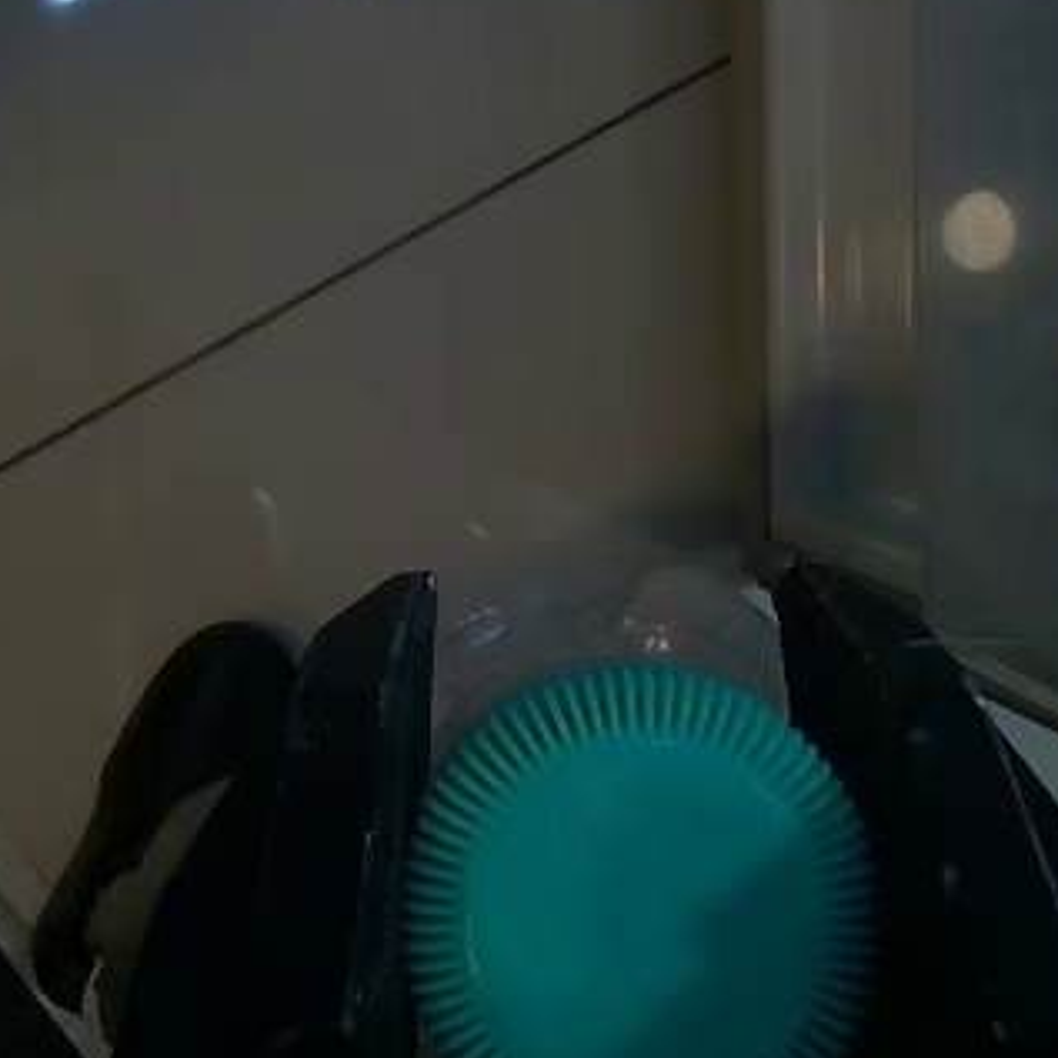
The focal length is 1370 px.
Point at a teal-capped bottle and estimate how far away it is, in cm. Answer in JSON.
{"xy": [635, 906], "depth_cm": 7.8}
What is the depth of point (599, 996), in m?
0.08
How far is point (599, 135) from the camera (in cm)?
68.2
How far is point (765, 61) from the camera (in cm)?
61.3
